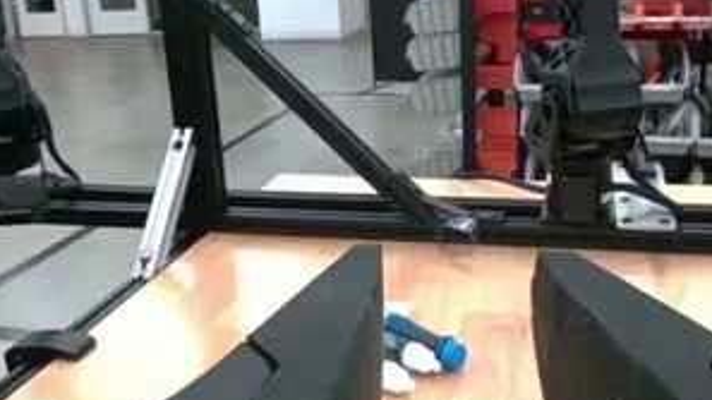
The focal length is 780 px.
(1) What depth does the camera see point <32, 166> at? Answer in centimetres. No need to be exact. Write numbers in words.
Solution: eighty-six centimetres
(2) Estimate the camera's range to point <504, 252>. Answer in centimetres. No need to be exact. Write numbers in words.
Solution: sixty-nine centimetres
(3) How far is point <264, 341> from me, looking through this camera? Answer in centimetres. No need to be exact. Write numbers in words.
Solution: eight centimetres
